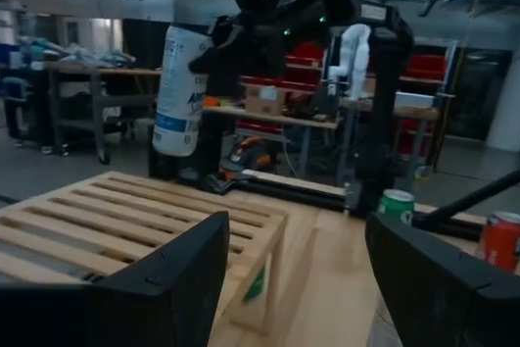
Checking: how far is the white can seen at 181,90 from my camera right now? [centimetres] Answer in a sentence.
I'd estimate 38.9cm.
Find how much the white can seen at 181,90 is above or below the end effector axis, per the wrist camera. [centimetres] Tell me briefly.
Estimate: 1.8cm up.
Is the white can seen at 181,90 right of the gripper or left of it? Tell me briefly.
My answer: left.
